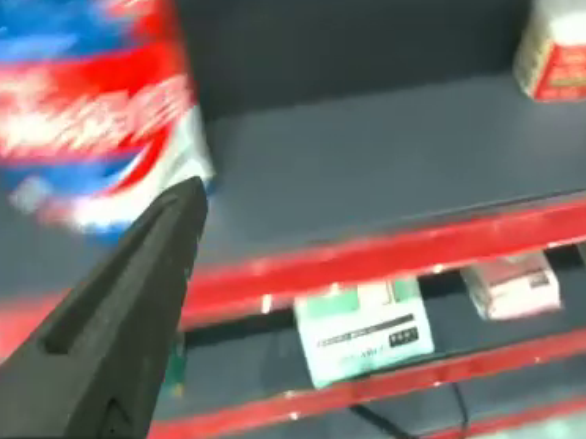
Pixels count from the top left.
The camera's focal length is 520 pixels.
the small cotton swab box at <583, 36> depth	35.9 centimeters.
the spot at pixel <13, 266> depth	39.3 centimeters.
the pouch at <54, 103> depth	31.0 centimeters.
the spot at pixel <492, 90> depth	43.0 centimeters.
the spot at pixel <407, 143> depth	40.9 centimeters.
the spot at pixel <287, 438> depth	103.1 centimeters.
